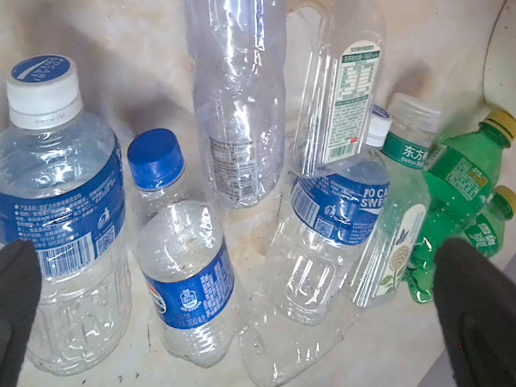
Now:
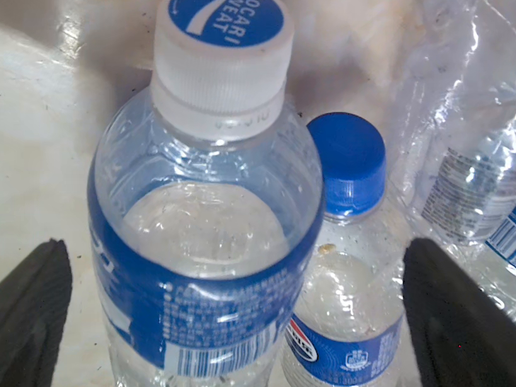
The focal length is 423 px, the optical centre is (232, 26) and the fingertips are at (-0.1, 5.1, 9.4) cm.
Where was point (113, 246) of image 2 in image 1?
out of view
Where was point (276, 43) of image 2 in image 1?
[62, 79]
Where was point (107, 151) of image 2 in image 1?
out of view
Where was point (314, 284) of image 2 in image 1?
[143, 238]
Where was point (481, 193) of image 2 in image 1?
[231, 162]
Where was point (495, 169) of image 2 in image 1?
[232, 144]
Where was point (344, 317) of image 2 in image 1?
[167, 261]
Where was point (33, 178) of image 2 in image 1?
out of view
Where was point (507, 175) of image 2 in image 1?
[238, 147]
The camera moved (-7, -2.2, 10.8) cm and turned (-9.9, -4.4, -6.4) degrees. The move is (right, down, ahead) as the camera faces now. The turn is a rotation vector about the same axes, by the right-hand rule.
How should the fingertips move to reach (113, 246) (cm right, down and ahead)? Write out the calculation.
In image 1: out of view, so can't triangulate
Estimated depth ~ 9.5 cm
Right of the camera ~ -2.7 cm
Down from the camera ~ 4.6 cm
From the fingertips = (right, down, depth) - fingertips = (-2.7, 4.6, 9.5) - (-0.1, 5.1, 9.4) = (-2.6, -0.5, 0.1) cm
Between the fingers? maybe
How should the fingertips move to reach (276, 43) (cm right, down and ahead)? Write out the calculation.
In image 1: (62, 79)
Lens distortion: small
Without the rotation = (62, 79) rotated by (9.9, 4.4, 6.4) degrees = (98, -12)
Parallax in x = 98 - 276 = -178 px
Pixels from centre = 98 - 232 = -134 px
Depth = (focal length * move right - pixels from centre * move ahead) / parallax = (423 * (-7) - (-134) * 10.8) / (-178) = (-2961 - (-1447.2)) / (-178) = -1513.8 / (-178) = 8.5 cm
Right of the camera = (x - centre x) * depth / focal length = (276 - 232) * 8.5 / 423 = 0.9 cm
Down from the camera = (y - centre y) * depth / focal length = (43 - 26) * 8.5 / 423 = 0.3 cm
From the fingertips = (right, down, depth) - fingertips = (0.9, 0.3, 8.5) - (-0.1, 5.1, 9.4) = (1.0, -4.8, -0.9) cm
Between the fingers? no
